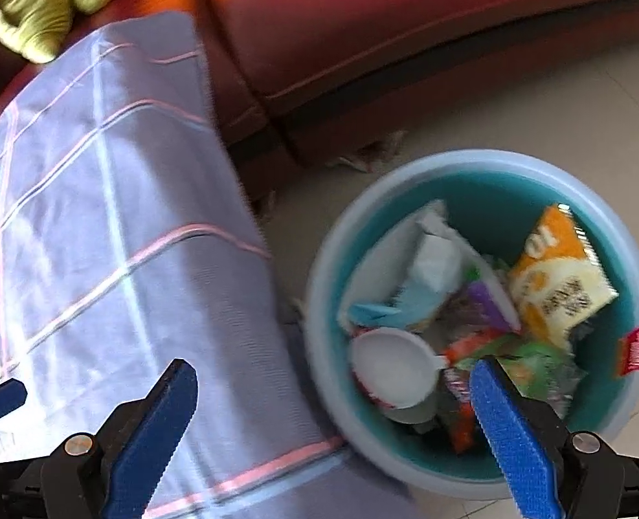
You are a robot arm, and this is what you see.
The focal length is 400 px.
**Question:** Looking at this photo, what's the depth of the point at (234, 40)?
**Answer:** 0.446 m

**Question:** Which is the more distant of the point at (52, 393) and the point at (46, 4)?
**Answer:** the point at (46, 4)

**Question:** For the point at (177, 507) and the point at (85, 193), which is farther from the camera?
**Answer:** the point at (85, 193)

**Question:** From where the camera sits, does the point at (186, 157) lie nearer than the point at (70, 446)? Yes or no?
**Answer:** no

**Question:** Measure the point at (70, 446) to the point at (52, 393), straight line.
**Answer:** 0.211 m

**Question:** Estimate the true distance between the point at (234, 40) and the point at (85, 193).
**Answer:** 0.291 m

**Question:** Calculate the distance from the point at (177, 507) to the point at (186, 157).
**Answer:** 0.247 m

